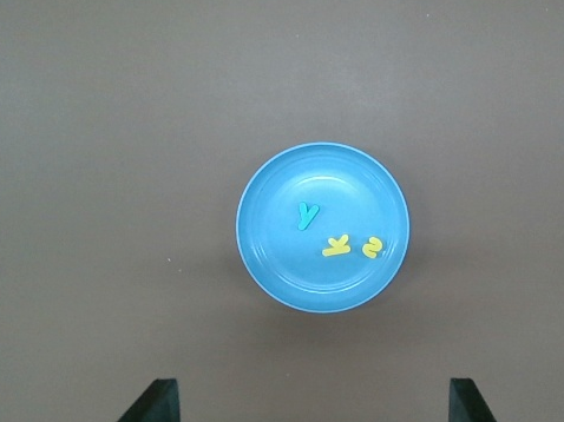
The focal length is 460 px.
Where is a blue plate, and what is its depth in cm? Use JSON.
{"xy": [319, 192], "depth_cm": 53.4}
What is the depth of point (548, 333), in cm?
56.7
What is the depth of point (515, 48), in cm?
52.3
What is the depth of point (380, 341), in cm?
56.4
